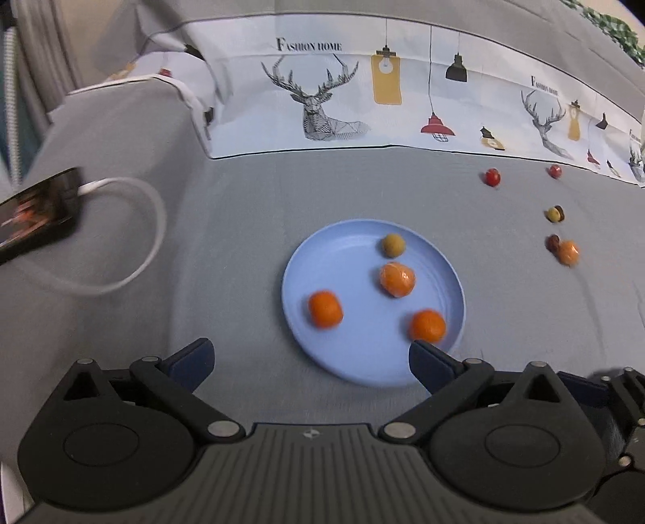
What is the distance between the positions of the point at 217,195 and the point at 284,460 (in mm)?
409

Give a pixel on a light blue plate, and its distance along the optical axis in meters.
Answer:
(351, 363), 0.275 meters

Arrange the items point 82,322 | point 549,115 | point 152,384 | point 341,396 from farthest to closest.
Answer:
point 549,115
point 341,396
point 82,322
point 152,384

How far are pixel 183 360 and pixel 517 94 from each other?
81.3cm

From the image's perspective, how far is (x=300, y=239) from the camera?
14.43 inches

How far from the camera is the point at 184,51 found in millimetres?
401

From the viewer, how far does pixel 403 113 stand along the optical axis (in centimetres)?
52.3

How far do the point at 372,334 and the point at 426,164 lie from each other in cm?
32.9

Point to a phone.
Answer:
(36,212)

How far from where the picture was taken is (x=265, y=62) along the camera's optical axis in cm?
45.0

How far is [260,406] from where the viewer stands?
0.25m

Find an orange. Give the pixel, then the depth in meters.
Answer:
[569, 252], 0.344 meters

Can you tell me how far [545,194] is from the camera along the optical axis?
1.471 feet

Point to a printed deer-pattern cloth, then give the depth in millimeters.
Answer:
(323, 101), 507 millimeters

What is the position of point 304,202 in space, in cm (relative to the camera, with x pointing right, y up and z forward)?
(-1.3, 9.0, 40.4)

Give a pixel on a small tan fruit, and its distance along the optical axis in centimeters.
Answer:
(393, 245), 33.6 centimeters

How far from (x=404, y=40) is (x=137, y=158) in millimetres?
535

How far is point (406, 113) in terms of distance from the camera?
52.3 centimetres

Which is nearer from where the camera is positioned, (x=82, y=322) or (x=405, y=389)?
(x=82, y=322)

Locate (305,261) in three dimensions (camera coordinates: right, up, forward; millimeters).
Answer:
(-10, 8, 328)

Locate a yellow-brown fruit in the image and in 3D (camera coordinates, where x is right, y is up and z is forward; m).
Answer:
(555, 214), at (0.436, 0.099, 0.405)

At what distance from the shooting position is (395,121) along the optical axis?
0.52 metres

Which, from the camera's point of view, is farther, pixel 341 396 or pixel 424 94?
pixel 424 94
